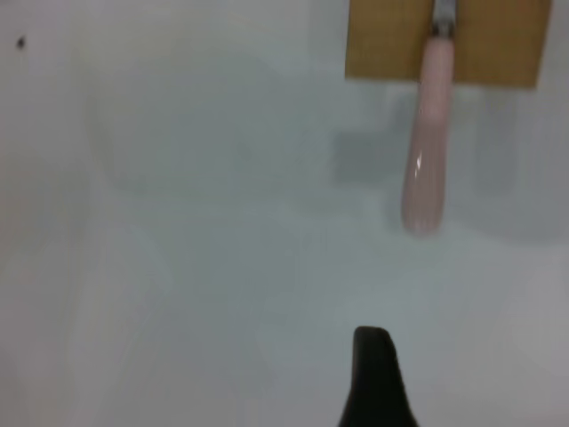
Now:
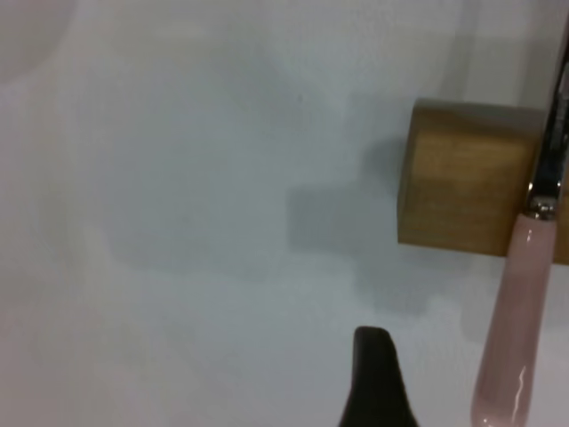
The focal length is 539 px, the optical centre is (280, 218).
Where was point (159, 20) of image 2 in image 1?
out of view
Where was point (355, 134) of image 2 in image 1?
[313, 4]
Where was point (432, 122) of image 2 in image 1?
out of view
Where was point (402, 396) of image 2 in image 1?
on the gripper
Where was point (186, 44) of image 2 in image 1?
out of view
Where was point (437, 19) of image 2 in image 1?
out of view
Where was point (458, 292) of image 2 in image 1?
[400, 134]
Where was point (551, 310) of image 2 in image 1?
[473, 143]
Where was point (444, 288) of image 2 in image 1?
[390, 131]
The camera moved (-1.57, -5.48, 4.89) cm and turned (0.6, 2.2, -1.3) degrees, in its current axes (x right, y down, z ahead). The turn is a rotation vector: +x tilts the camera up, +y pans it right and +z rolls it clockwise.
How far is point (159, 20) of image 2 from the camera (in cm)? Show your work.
Match in image 1: out of view, so can't triangulate
Estimated depth: about 15.8 cm
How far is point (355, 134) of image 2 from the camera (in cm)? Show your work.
Match in image 1: (313, 4)
Lens distortion: small
With the camera's turn undone = (313, 4) rotated by (-0.6, -2.2, 1.3) degrees = (297, 11)
Disparity in y = 11 - 134 = -123 px
Pixels from centre = 11 - 218 = -207 px
Depth = (focal length * move down - pixels from centre * move ahead) / disparity = (539 * (-5.48) - (-207) * 4.89) / (-123) = (-2953.72 - (-1012.23)) / (-123) = -1941.49 / (-123) = 15.8 cm
